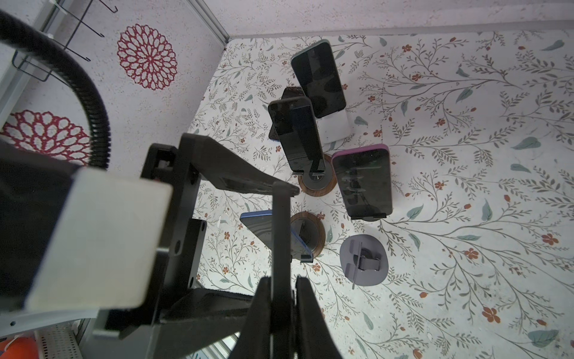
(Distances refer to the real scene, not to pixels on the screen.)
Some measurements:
* **point-to-point distance point (324, 144)–point (86, 108):** 420 mm
* **camera distance point (308, 191) minus point (86, 108):** 360 mm
* **camera depth of point (172, 131):** 750 mm
